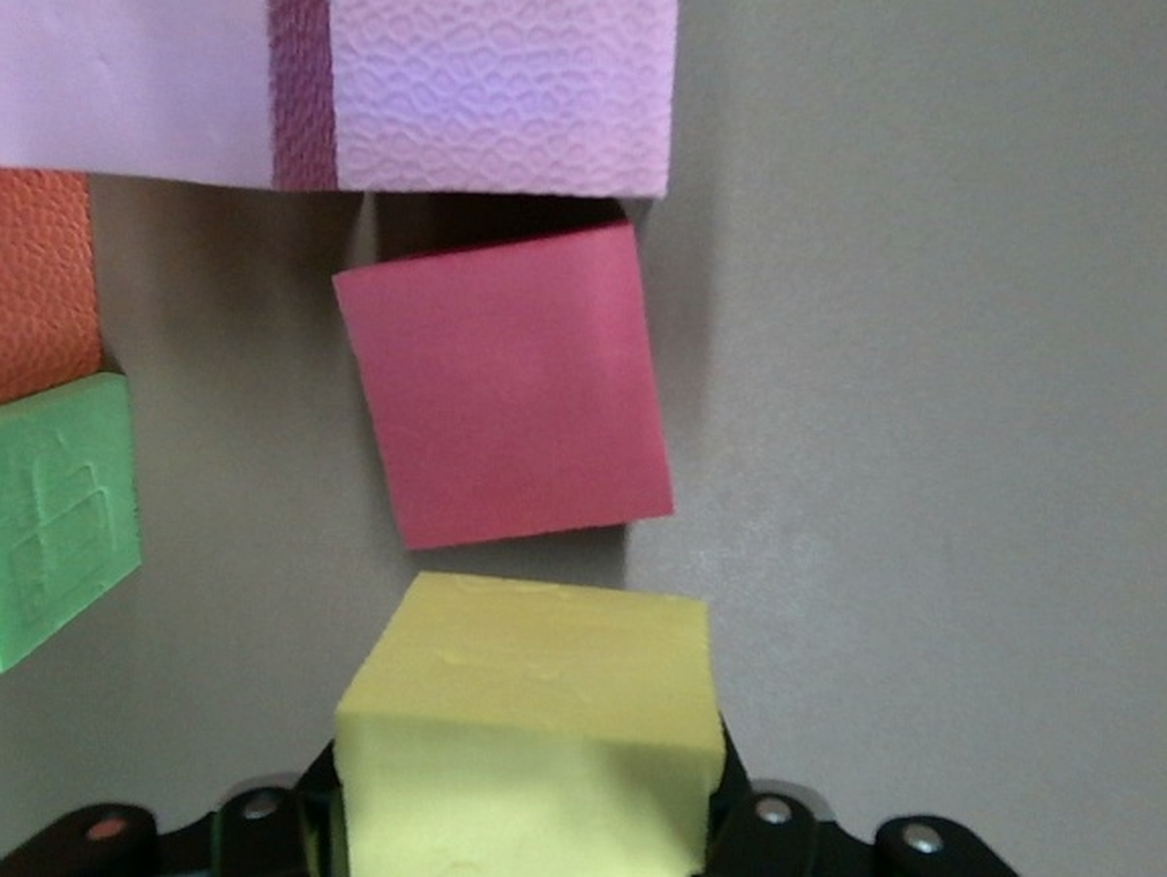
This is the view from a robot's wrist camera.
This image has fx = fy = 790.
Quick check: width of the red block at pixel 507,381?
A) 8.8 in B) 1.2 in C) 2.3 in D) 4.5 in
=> C) 2.3 in
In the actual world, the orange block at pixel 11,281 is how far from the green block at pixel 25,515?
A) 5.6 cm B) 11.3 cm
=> A) 5.6 cm
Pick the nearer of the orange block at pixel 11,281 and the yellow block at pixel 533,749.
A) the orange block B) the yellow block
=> B) the yellow block
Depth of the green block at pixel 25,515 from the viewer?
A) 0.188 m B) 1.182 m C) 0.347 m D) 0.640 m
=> A) 0.188 m
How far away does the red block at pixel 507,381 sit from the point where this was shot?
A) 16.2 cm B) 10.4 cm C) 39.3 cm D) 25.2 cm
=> A) 16.2 cm
